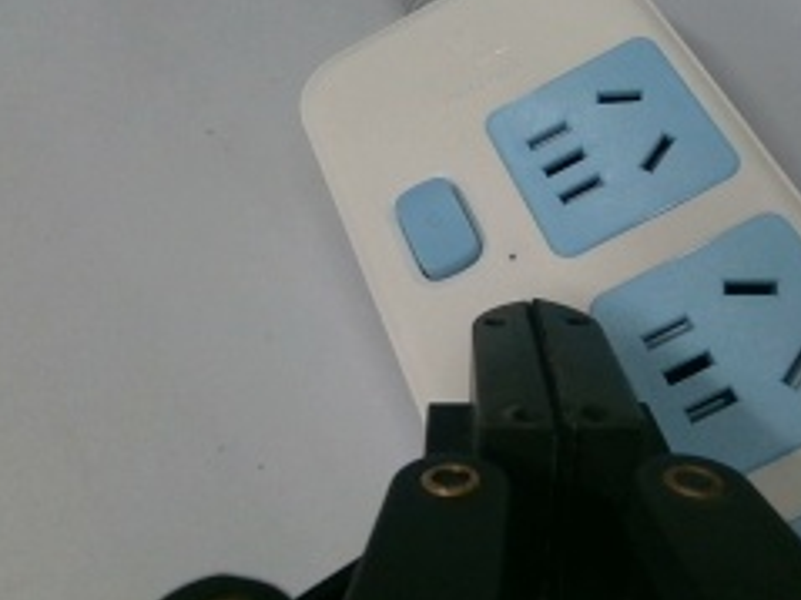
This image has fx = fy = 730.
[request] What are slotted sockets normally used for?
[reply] They are used for plugging in electrical devices to give them power.
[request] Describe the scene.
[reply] A white power strip with blue socket panels and a blue switch lies at an angle on a plain, pale grey surface. A black gripper with its jaws closed reaches in from the bottom and covers part of the strip.
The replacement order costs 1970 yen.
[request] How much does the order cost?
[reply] The replacement order costs 1970 yen.
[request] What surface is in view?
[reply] It is a plain, pale grey surface.
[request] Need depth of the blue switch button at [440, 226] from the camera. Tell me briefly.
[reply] Roughly 12.6 centimetres from the viewpoint.
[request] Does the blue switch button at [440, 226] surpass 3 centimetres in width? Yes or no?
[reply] no
